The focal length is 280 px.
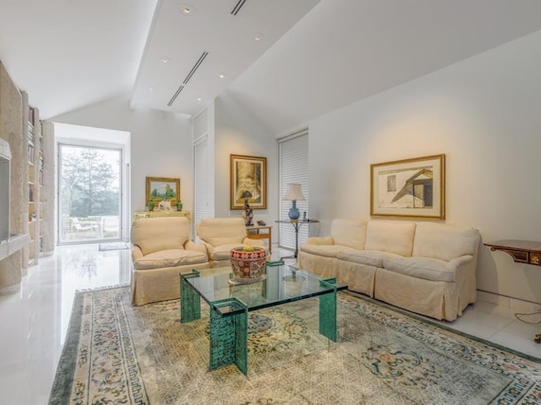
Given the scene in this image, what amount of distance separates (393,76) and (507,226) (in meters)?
2.33

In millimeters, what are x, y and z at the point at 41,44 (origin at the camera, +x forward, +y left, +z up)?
(3394, 2801, 1938)

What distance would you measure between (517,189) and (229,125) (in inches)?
189

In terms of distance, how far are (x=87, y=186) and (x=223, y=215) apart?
174 inches

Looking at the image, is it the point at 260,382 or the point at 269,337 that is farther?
the point at 269,337

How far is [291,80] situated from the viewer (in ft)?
16.1

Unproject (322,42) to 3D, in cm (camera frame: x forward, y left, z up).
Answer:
(390, -71, 220)

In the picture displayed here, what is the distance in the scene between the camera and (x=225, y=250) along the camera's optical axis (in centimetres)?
378

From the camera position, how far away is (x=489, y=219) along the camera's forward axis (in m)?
3.16

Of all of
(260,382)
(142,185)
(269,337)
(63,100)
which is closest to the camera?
(260,382)

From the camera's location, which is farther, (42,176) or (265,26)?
(42,176)

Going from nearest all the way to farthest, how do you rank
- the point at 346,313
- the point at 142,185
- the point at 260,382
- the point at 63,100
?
the point at 260,382, the point at 346,313, the point at 63,100, the point at 142,185

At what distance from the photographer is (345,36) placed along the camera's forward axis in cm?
365

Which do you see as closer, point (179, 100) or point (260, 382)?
point (260, 382)

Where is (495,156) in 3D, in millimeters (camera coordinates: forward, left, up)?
(3130, -2434, 500)

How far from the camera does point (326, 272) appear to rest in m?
3.90

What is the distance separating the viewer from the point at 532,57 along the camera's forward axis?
2874 millimetres

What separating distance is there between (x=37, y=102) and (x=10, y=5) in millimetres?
2801

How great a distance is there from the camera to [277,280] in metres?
2.66

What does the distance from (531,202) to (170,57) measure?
467 centimetres

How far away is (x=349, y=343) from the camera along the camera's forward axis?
7.34 feet

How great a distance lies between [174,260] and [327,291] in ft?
5.96

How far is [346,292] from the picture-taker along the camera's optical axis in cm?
357
